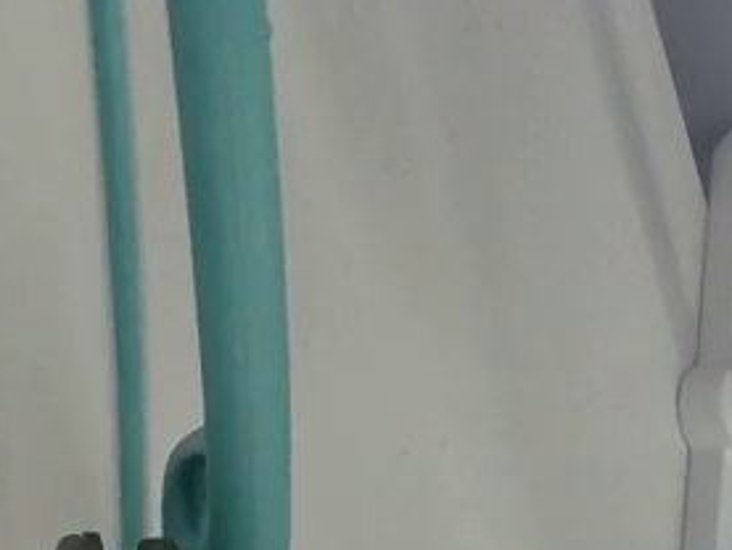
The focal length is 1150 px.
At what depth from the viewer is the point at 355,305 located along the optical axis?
0.511m

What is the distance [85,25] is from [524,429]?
11.09 inches

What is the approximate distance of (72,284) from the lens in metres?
0.411

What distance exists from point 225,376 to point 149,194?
0.320 meters

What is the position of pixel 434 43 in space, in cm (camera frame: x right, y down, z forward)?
(2.9, -11.1, 59.3)

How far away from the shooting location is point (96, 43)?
44.4cm

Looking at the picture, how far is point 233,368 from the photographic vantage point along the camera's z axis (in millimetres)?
136

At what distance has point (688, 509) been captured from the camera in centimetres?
64.8

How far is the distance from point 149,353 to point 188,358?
0.018m

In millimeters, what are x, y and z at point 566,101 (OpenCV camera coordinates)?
(102, -90, 659)

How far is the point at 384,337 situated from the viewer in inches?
20.42

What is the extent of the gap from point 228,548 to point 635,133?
1.940 ft

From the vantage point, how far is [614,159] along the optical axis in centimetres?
67.8

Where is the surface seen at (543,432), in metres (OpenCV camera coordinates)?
(0.083, 0.078, 0.580)

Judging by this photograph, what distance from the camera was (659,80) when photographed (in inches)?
28.77

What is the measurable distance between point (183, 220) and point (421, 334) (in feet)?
0.442

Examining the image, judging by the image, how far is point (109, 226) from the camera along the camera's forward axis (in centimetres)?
42.9
